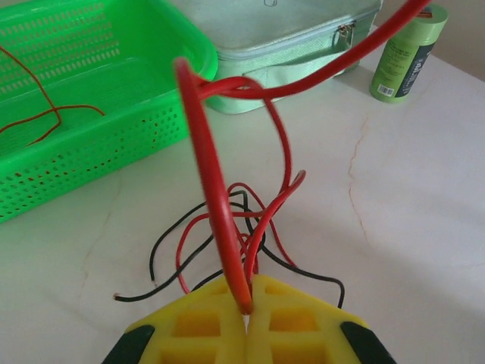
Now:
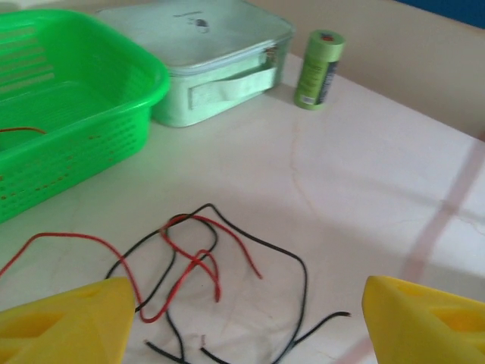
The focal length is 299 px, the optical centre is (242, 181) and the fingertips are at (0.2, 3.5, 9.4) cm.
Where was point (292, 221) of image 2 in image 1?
[335, 242]
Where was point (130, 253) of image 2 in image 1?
[159, 244]
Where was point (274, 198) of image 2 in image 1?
[320, 209]
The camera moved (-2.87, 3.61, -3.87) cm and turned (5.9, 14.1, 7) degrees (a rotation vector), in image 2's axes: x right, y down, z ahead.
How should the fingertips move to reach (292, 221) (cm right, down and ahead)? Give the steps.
In image 1: (335, 242)
Lens distortion: small
Without the rotation = (335, 242) rotated by (-5.9, -14.1, -7) degrees = (268, 264)
Shift in y = 264 − 221 = 43 px
Pixels from centre = 264 − 181 = 83 px
Depth = (focal length × move down − pixels from centre × move ahead) / shift = (299 × 3.61 − 83 × (-3.87)) / 43 = (1079.39 − (-321.21)) / 43 = 1400.6 / 43 = 32.6 cm
Right of the camera = (x − centre x) × depth / focal length = (292 − 242) × 32.6 / 299 = 5.5 cm
Down from the camera = (y − centre y) × depth / focal length = (221 − 181) × 32.6 / 299 = 4.4 cm
From the fingertips = (right, down, depth) − fingertips = (5.5, 4.4, 32.6) − (0.2, 3.5, 9.4) = (5.3, 0.9, 23.2) cm
Between the fingers? no
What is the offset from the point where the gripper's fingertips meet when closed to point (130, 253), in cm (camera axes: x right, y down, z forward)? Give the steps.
In image 1: (159, 244)
Lens distortion: small
Without the rotation = (159, 244) rotated by (-5.9, -14.1, -7) degrees = (80, 302)
Shift in x = 80 − 130 = -50 px
Pixels from centre = 80 − 242 = -162 px
Depth = (focal length × move right − pixels from centre × move ahead) / shift = (299 × (-2.87) − (-162) × (-3.87)) / (-50) = (-858.13 − 626.94) / (-50) = -1485.07 / (-50) = 29.7 cm
Right of the camera = (x − centre x) × depth / focal length = (130 − 242) × 29.7 / 299 = -11.1 cm
Down from the camera = (y − centre y) × depth / focal length = (253 − 181) × 29.7 / 299 = 7.2 cm
From the fingertips = (right, down, depth) − fingertips = (-11.1, 7.2, 29.7) − (0.2, 3.5, 9.4) = (-11.3, 3.7, 20.3) cm
Between the fingers? no
